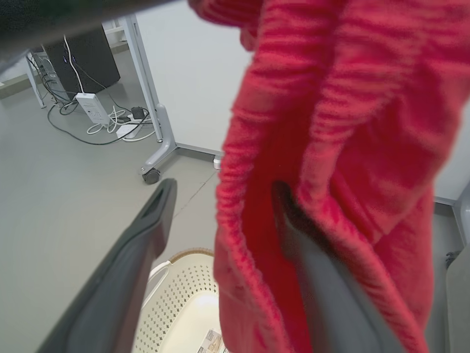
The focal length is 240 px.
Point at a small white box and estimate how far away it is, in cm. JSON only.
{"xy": [89, 102], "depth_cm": 114.5}
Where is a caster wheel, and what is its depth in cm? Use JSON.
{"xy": [152, 175], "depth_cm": 88.7}
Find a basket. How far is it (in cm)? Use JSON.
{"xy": [178, 317], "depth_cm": 51.1}
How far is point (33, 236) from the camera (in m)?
0.76
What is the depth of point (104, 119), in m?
1.26
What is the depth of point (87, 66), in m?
1.77
